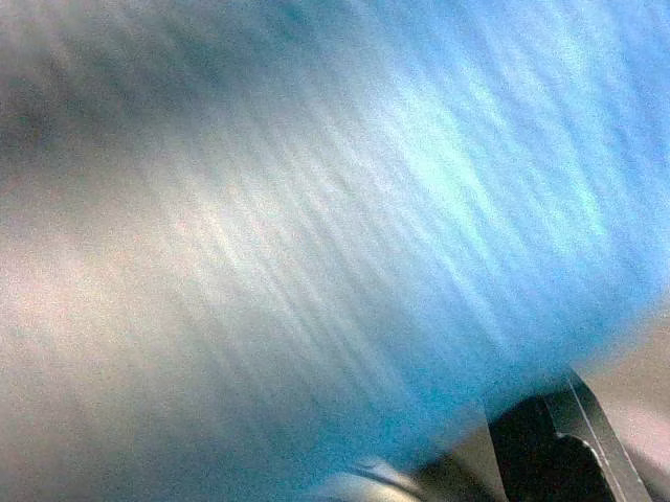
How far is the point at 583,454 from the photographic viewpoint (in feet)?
0.21

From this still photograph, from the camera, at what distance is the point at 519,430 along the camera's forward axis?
0.07 m

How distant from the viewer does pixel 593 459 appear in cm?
6.3

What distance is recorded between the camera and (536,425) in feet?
0.22

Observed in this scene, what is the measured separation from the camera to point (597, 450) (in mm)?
63

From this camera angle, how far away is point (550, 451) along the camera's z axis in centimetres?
6.6

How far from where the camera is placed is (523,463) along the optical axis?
0.231 feet

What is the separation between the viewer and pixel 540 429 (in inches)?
2.62
